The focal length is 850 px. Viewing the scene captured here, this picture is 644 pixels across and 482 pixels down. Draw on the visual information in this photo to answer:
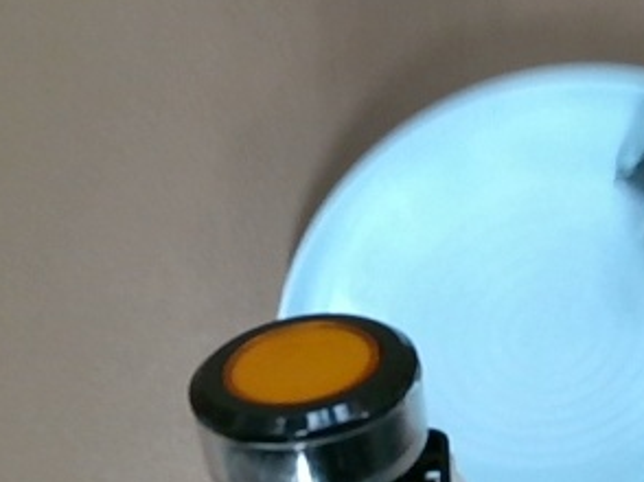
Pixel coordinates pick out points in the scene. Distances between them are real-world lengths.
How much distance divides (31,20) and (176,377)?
12.1cm

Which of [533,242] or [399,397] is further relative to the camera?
[533,242]

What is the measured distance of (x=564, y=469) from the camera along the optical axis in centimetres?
30.3

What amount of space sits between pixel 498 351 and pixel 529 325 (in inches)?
0.55

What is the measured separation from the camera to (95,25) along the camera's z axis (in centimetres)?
24.9

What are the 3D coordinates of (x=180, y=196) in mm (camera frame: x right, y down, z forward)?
(-43, -14, 268)

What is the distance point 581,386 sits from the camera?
0.951ft

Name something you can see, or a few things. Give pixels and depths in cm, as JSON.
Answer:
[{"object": "light blue plate", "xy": [526, 360], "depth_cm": 28.6}]

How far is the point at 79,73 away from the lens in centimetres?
25.4

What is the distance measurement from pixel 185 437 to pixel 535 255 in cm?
13.6

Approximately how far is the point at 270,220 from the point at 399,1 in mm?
78

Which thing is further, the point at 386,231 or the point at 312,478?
the point at 386,231

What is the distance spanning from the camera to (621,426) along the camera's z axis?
11.63 inches

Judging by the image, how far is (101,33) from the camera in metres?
0.250

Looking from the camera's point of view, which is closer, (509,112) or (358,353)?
(358,353)

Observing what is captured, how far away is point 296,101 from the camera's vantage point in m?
0.256

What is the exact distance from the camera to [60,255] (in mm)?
276

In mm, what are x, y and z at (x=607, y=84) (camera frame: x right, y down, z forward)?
(82, -45, 237)
